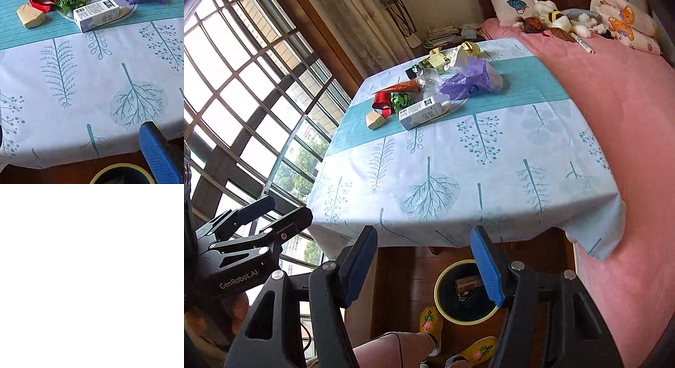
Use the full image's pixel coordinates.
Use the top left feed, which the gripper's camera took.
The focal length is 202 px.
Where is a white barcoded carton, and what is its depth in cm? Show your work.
Location: (95, 14)
Endpoints: (92, 3), (101, 25)
Apparent span = √((101 − 92)² + (25 − 3)²) = 24 px
Real span ≈ 5.0 cm
Distance from the camera = focal length × real span / apparent span = 202 × 5.0 / 24 = 42.1 cm
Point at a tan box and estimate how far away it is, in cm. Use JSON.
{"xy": [31, 16], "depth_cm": 42.4}
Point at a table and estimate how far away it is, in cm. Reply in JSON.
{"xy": [62, 77], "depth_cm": 35.8}
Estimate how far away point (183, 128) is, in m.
0.32
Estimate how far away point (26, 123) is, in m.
0.32
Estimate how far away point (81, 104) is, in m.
0.33
